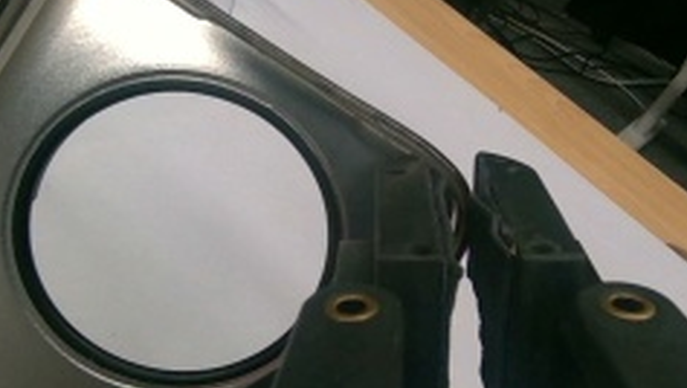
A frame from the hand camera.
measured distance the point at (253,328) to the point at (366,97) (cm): 16.6
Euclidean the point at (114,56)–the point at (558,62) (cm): 189.4
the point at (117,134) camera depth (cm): 30.2
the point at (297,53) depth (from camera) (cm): 37.9
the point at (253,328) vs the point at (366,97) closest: point at (253,328)
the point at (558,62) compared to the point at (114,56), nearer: point at (114,56)
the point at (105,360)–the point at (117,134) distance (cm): 22.3
